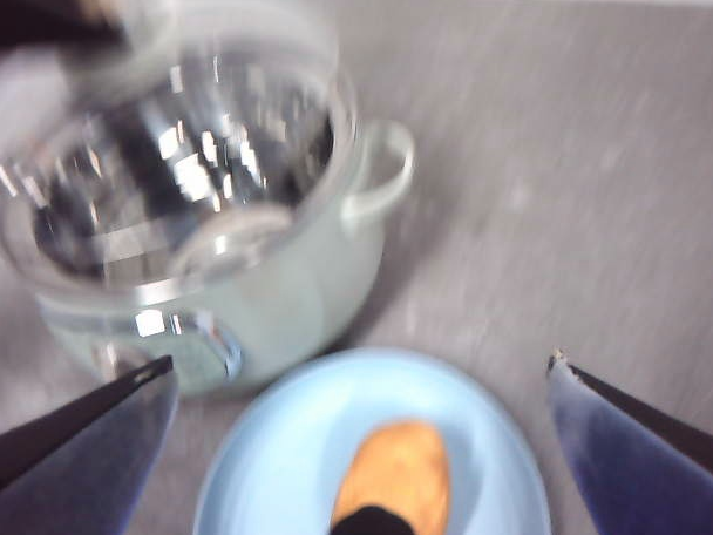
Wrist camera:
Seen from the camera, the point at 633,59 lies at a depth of 54 cm.
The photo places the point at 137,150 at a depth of 41 cm.
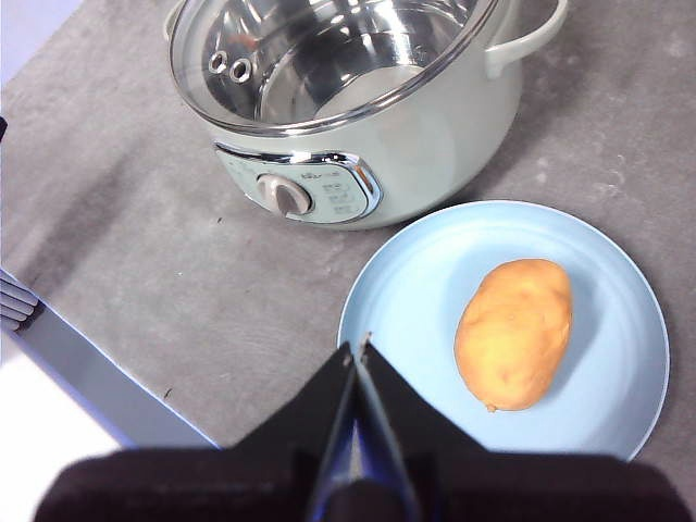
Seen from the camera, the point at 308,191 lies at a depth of 32 cm.
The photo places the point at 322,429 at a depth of 9 cm.
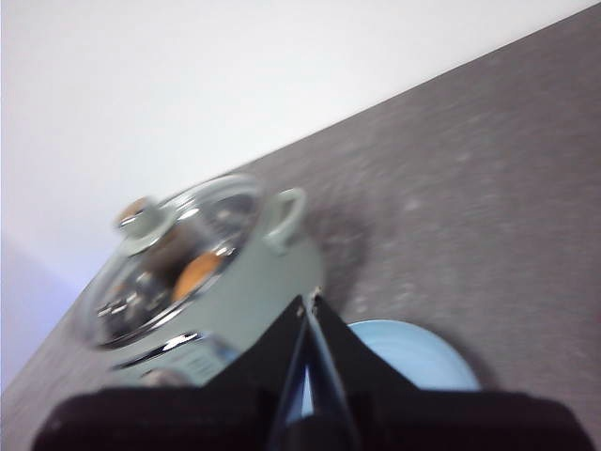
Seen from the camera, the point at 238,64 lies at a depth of 78 cm.
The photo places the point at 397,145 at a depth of 63 cm.
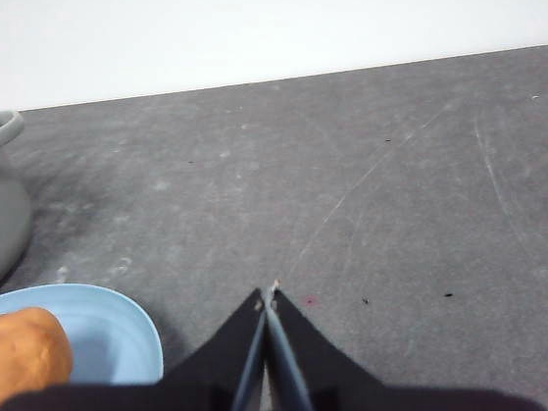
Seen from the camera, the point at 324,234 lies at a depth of 36 cm.
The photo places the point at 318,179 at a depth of 44 cm.
